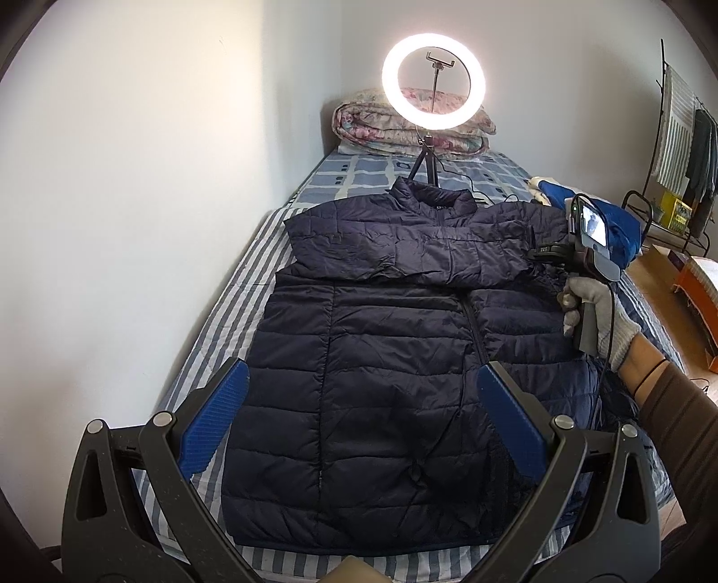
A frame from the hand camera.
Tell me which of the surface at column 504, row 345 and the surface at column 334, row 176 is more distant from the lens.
the surface at column 334, row 176

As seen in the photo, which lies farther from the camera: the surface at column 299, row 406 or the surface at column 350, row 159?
the surface at column 350, row 159

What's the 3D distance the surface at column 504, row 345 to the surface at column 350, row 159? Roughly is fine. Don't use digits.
one thousand eighty-nine millimetres

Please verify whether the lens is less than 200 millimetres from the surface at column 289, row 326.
nope

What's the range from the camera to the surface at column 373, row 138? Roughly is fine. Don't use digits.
one thousand one hundred sixty-two millimetres

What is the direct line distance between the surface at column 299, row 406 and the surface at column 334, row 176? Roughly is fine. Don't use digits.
eight hundred eighty-three millimetres

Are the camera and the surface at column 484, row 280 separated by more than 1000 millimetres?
nope

